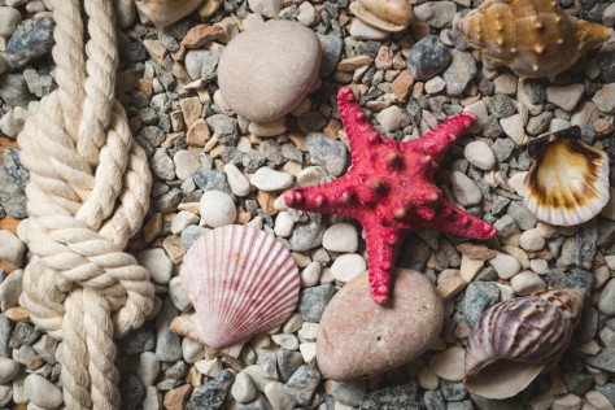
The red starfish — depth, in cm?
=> About 28.8 cm.
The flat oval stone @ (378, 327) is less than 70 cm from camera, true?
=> Yes.
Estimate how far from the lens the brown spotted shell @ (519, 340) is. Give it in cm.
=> About 28.0 cm.
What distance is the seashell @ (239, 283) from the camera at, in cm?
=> About 30.6 cm.
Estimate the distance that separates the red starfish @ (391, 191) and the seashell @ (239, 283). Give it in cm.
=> About 7.9 cm.
